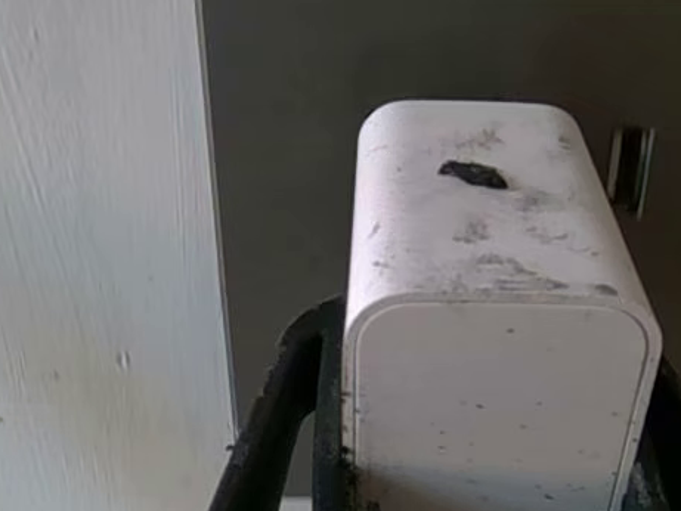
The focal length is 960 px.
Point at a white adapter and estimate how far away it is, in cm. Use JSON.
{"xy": [502, 343], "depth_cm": 9.3}
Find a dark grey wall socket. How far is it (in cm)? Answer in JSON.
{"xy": [680, 50], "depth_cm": 14.0}
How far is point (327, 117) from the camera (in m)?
0.146
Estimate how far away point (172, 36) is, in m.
0.152
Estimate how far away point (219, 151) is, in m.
0.149
